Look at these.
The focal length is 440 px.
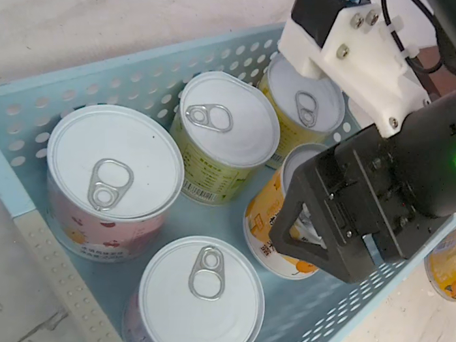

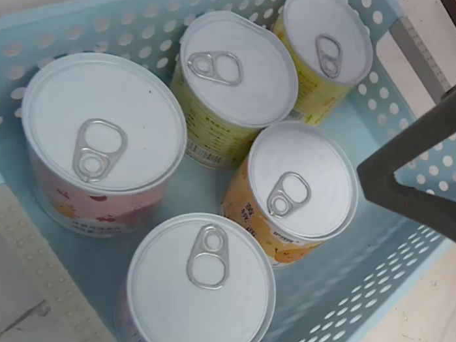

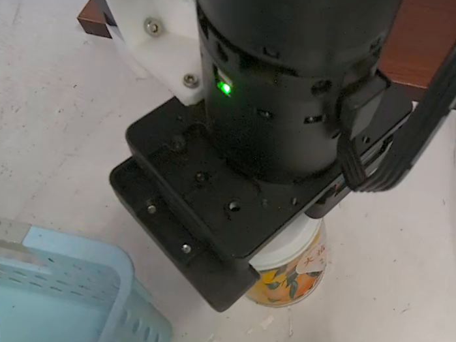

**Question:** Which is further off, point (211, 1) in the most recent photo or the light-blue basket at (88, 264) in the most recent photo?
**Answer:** I'd go with the light-blue basket at (88, 264) in the most recent photo.

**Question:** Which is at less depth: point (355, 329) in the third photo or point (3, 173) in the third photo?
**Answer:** The closer one is point (355, 329) in the third photo.

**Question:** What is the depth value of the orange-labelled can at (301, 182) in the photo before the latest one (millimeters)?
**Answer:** About 272 mm from the camera.

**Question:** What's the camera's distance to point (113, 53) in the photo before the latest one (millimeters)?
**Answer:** The camera is 285 mm from point (113, 53) in the photo before the latest one.

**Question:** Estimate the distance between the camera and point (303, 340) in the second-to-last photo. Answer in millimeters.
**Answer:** It's about 270 mm away.

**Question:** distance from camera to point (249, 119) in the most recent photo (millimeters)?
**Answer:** 139 mm from the camera.

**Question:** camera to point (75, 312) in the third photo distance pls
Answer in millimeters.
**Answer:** Roughly 313 mm from the viewpoint.

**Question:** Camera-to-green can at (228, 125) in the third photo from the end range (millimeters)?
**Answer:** Approximately 334 mm.

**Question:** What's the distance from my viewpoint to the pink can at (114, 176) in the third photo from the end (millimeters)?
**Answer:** Roughly 284 mm.

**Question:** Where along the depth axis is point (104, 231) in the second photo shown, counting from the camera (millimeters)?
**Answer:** Close to 273 mm.

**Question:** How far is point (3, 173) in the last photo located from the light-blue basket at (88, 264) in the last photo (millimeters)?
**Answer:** About 191 mm.

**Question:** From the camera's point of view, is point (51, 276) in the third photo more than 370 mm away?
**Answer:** No.

